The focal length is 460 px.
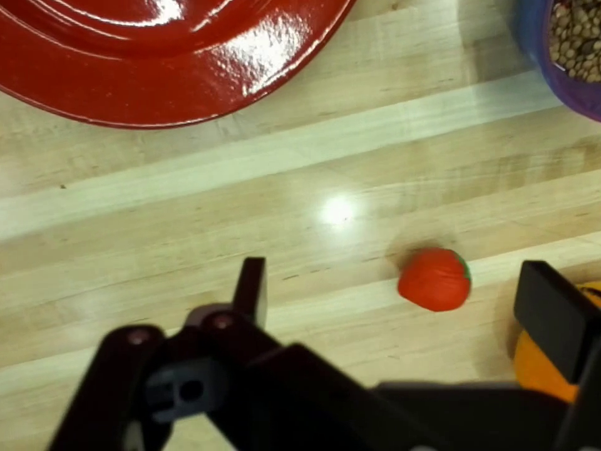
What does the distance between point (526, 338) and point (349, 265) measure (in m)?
0.15

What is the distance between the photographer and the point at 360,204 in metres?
0.32

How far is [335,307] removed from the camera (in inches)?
14.05

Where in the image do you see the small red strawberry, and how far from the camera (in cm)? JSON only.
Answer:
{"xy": [436, 279], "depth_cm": 30.6}

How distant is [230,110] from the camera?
0.845ft

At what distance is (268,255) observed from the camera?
0.33 meters

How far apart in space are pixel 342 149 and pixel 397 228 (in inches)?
2.90

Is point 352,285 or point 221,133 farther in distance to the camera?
point 352,285

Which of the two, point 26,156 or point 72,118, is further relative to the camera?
point 26,156

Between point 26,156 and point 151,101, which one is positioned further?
point 26,156

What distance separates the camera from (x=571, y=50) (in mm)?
260

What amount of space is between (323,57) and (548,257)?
0.751 feet

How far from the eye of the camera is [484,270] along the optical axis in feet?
1.15

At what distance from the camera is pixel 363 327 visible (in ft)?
1.21

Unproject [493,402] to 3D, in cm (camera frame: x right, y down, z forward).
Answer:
(3.8, 3.5, 8.9)

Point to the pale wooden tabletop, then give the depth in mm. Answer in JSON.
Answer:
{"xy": [158, 218], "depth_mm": 312}

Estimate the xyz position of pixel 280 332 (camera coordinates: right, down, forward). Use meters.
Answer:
(-0.016, 0.086, 0.366)

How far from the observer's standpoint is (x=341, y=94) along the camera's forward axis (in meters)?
0.28

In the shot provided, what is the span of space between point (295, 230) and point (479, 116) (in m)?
0.14
